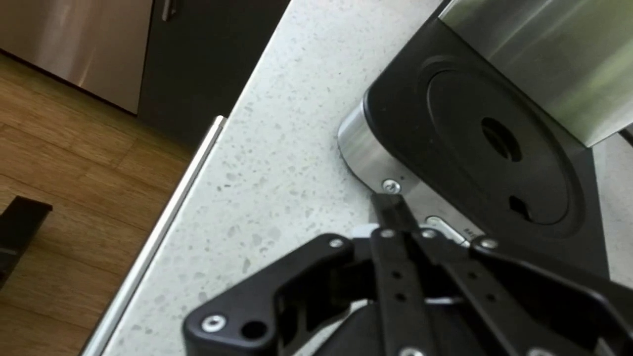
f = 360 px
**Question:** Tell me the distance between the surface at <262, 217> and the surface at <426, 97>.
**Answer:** ~124 mm

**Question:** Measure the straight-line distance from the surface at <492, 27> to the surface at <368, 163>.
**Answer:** ~174 mm

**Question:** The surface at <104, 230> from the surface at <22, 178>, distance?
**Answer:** ~239 mm

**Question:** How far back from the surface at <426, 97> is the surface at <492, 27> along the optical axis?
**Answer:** ~58 mm

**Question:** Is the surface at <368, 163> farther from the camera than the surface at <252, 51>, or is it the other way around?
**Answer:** the surface at <252, 51>

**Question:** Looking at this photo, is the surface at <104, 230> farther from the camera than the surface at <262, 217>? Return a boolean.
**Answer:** true

